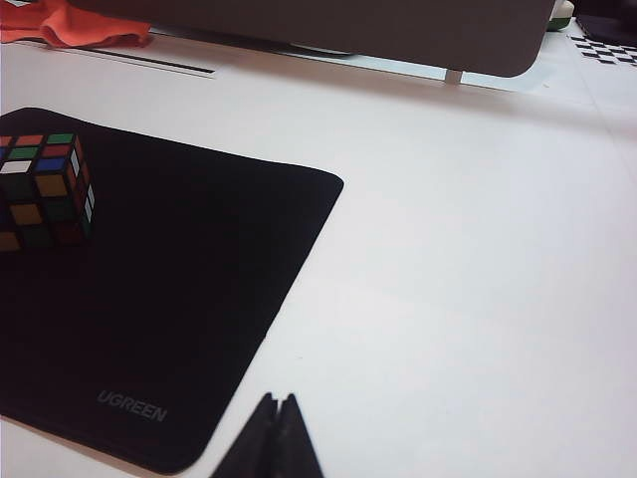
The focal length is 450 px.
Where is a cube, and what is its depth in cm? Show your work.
Location: (47, 196)
Edge pixels: (47, 134), (47, 247)
Size in pixels = 247 - 134 = 113 px
Real size: about 7.7 cm
Distance = focal length * real size / size in pixels = 450 * 7.7 / 113 = 30.7 cm
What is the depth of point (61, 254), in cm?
30.5
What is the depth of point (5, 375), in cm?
22.8
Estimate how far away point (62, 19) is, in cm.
67.2
